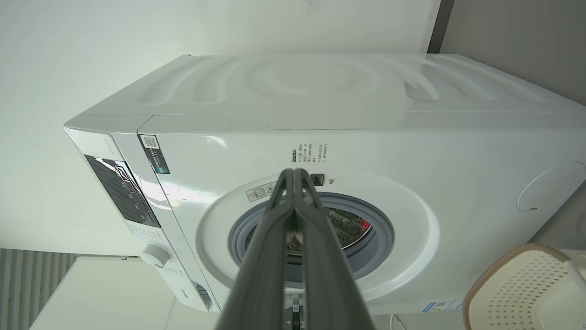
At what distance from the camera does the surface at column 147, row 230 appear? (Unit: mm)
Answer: 428 mm
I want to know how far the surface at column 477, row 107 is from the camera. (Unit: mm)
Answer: 342 mm
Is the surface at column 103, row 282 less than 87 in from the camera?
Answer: yes
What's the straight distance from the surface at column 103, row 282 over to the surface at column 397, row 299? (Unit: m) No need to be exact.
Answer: 1.50 m
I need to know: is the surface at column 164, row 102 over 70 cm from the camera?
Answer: no
